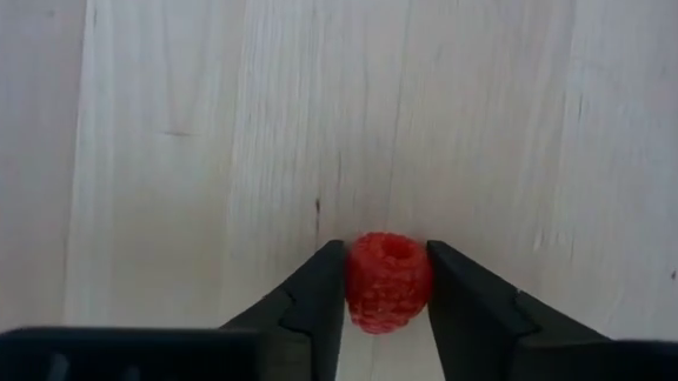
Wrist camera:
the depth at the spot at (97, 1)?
12.4cm

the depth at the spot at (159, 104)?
12.3cm

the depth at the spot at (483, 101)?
11.9cm

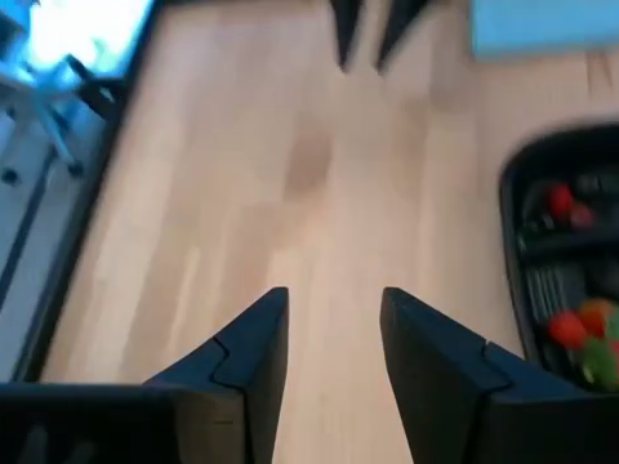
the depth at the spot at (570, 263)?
33.7cm

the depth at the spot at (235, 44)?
57.8cm

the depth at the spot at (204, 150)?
51.7cm

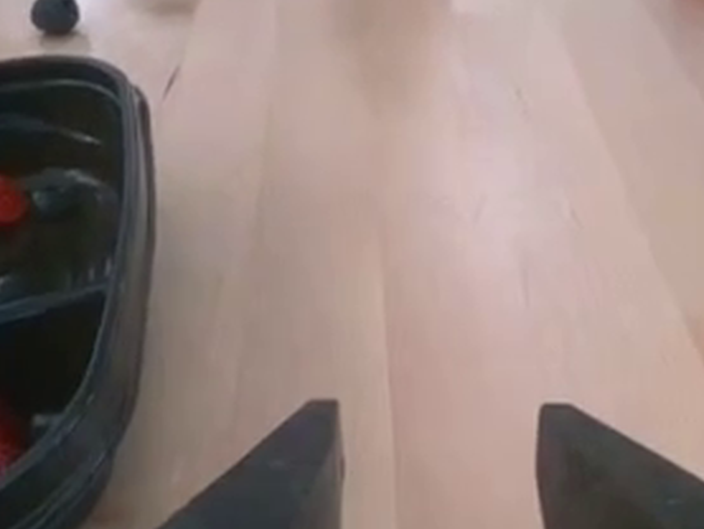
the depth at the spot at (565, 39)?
39.9cm

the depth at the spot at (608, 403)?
23.1cm

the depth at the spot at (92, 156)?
33.3cm

